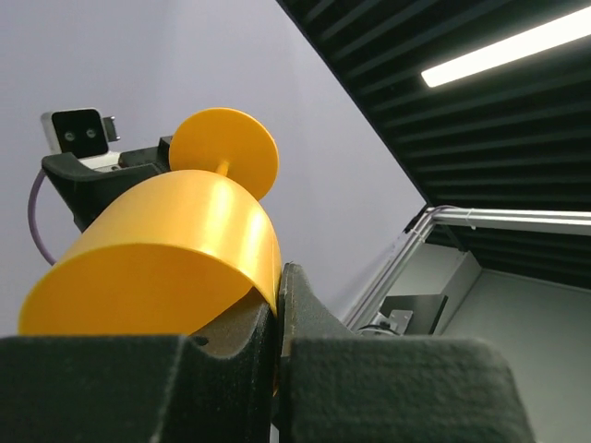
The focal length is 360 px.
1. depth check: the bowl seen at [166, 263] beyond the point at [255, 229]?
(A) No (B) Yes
(A)
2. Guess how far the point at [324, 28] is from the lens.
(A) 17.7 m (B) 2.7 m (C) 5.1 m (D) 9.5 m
(B)
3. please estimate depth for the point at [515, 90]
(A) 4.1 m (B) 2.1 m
(B)
